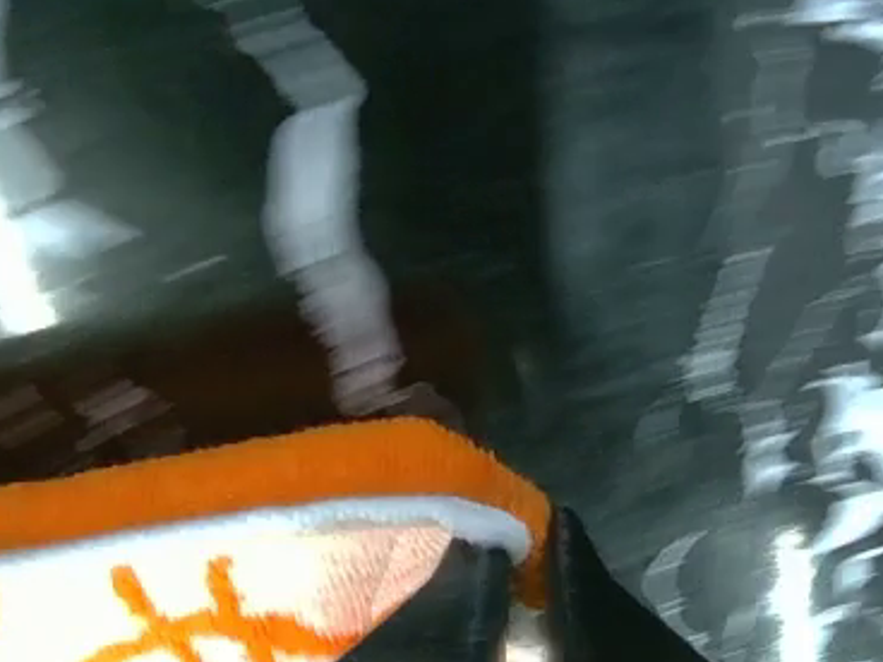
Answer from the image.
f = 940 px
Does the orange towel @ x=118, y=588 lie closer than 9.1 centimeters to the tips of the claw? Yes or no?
Yes.
